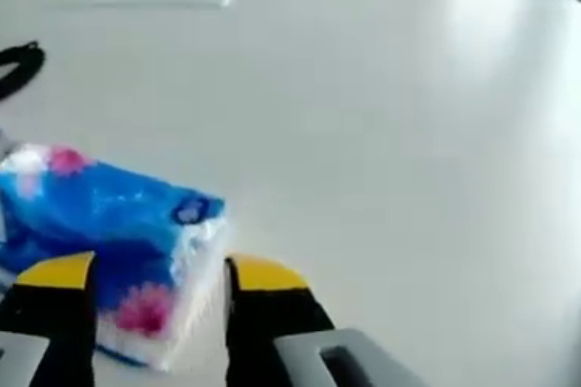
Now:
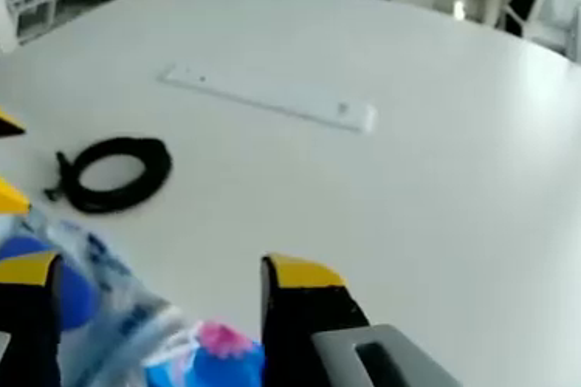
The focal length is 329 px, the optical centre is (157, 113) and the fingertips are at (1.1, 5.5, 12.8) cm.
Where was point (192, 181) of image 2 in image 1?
[72, 72]
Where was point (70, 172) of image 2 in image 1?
out of view
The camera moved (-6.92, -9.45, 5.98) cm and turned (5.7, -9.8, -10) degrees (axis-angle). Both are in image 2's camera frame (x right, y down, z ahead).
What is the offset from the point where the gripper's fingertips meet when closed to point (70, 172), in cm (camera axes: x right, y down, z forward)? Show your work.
Match in image 1: out of view, so can't triangulate
Depth by eye ≈ 32.1 cm
Right of the camera ≈ -8.8 cm
Down from the camera ≈ 6.0 cm
Offset = (right, down, depth) - fingertips = (-8.8, 6.0, 32.1) - (1.1, 5.5, 12.8) = (-9.9, 0.5, 19.3) cm
Between the fingers? no
